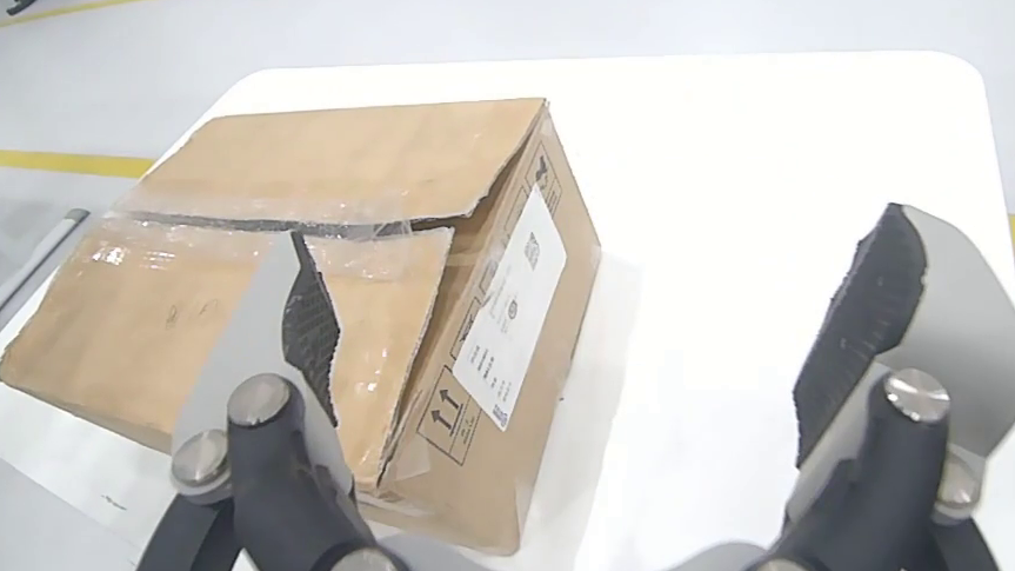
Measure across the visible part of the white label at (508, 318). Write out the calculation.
Real span: about 12.5 cm
Edge pixels: (478, 402), (548, 209)
Span in the image = sqrt((548 - 478)^2 + (402 - 209)^2) = 205 px
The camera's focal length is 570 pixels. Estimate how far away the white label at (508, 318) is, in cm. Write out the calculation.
Distance = focal length * real span / span in the image = 570 * 12.5 / 205 = 34.8 cm
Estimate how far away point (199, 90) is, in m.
2.292
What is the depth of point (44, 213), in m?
1.958
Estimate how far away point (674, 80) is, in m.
0.602
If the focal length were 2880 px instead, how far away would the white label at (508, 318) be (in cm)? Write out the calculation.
Distance = focal length * real span / span in the image = 2880 * 12.5 / 205 = 175.6 cm
